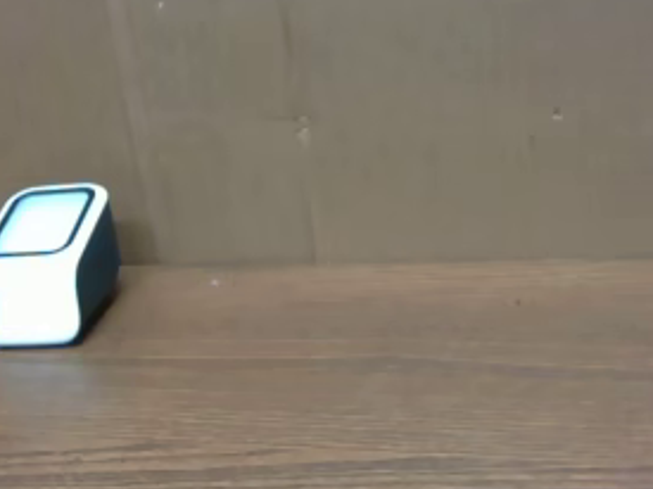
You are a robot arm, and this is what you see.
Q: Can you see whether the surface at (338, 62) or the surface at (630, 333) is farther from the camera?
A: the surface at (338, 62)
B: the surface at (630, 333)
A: A
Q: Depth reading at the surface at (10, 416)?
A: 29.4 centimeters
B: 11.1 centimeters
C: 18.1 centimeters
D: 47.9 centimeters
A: D
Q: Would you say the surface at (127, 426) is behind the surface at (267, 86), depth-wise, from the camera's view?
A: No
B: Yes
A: A
